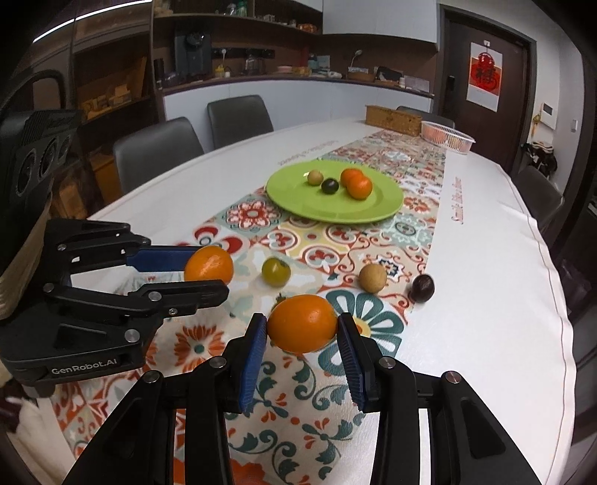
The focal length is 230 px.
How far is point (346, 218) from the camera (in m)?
0.287
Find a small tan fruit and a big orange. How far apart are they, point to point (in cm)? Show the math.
Small tan fruit: at (372, 277), depth ≈ 21.1 cm
Big orange: at (303, 322), depth ≈ 11.2 cm
Offset across the image ≈ 6.7 cm
Depth offset = 21.1 − 11.2 = 9.9 cm
Distance = √(offset across the image² + depth offset²) = √(6.7² + 9.9²) = 12.0 cm
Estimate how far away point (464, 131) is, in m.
1.588
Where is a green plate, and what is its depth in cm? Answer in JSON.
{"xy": [287, 187], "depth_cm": 36.6}
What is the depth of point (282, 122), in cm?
140.7
